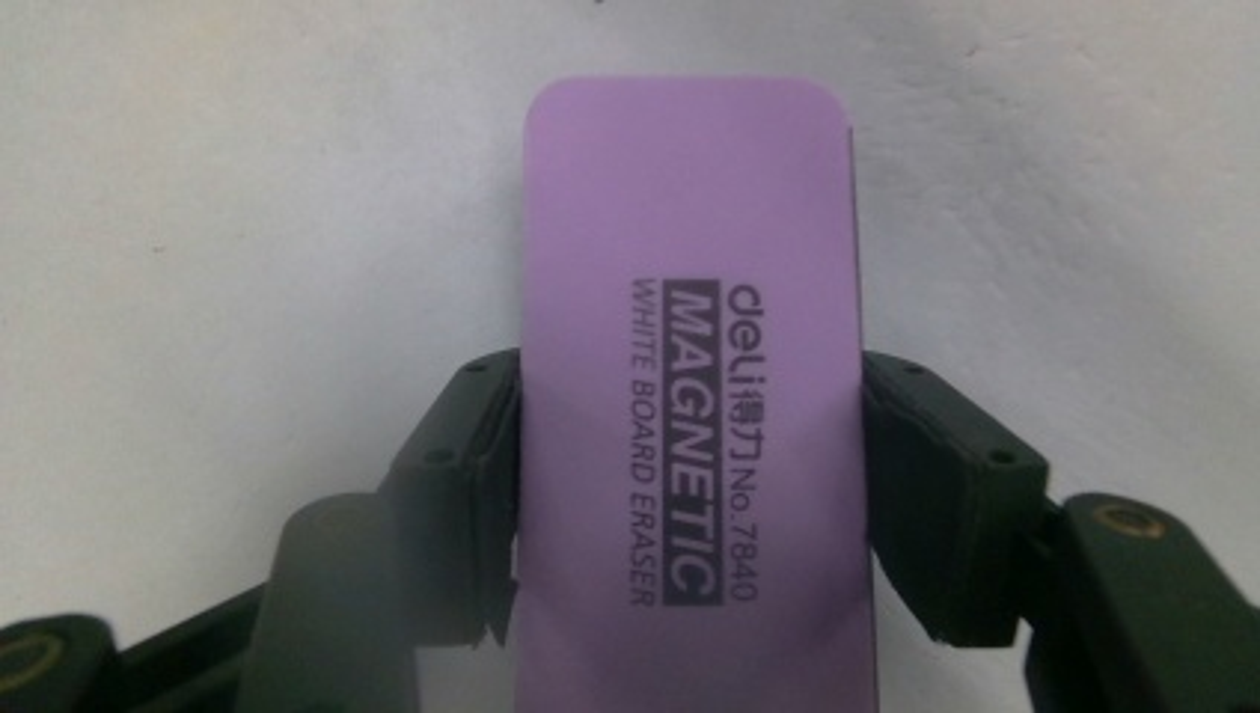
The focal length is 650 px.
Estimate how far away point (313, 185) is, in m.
0.125
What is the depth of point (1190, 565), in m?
0.057
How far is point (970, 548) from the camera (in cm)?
6.7
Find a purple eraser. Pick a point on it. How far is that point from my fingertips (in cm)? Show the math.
Where the fingertips would meet: pixel (680, 393), depth ≈ 11.2 cm
Purple eraser: pixel (693, 565), depth ≈ 8.0 cm
Forward = object depth - fingertip depth = 8.0 - 11.2 = -3.2 cm
Right of the fingertips ≈ -0.1 cm
Down from the fingertips ≈ 1.9 cm
Straight-line distance = √(forward² + right² + down²) = √((-3.2)² + (-0.1)² + 1.9²) = 3.7 cm
